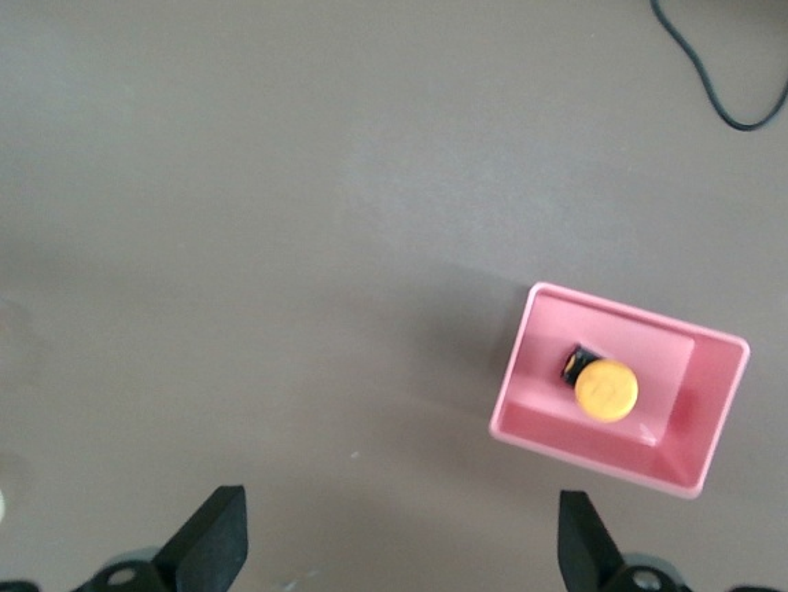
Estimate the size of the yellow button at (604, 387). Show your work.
True span: about 3.9 cm
Opposite edges: (585, 367), (629, 412)
Span in pixels = sqrt((629 - 585)^2 + (412 - 367)^2) = 63 px
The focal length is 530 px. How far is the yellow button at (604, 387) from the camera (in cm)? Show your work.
Depth = focal length * true span / span in pixels = 530 * 3.9 / 63 = 32.8 cm
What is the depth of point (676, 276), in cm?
40.1
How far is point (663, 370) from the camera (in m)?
0.407
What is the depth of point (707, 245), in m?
0.396
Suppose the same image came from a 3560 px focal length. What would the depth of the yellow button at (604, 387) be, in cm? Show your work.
Depth = focal length * true span / span in pixels = 3560 * 3.9 / 63 = 220.4 cm
